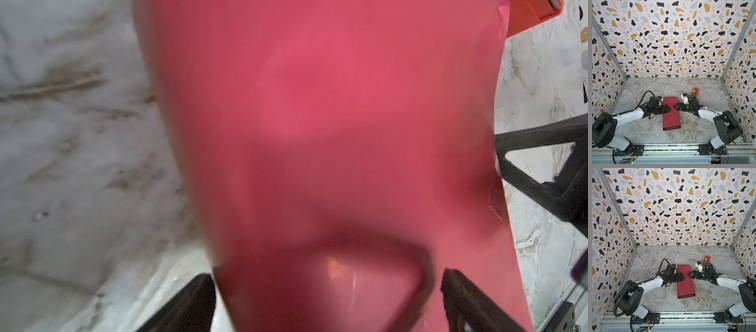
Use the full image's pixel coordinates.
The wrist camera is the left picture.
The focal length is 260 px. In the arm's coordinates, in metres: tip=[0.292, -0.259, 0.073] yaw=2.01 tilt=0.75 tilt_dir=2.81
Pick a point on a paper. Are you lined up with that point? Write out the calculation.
Paper: pixel (324, 80)
Spot straight below the gripper: (326, 292)
Gap right in the picture ≈ -0.014 m
Gap up in the picture ≈ 0.066 m
Picture right, in the arm's axes = (cos(yaw), sin(yaw)) = (cos(2.01), sin(2.01)) = (-0.425, 0.905)
Picture up, in the arm's axes = (-sin(yaw), cos(yaw)) = (-0.905, -0.425)
Move = gap right × picture right + gap up × picture up = -0.014 × (-0.425, 0.905) + 0.066 × (-0.905, -0.425) = (-0.054, -0.041) m
New position = tip + move = (0.292, -0.259) + (-0.054, -0.041) = (0.238, -0.300) m
Distance to move = √((-0.054)² + (-0.041)²) = 0.068 m
Lined up (within 0.02 m)? 0.068 ≥ 0.02, so no
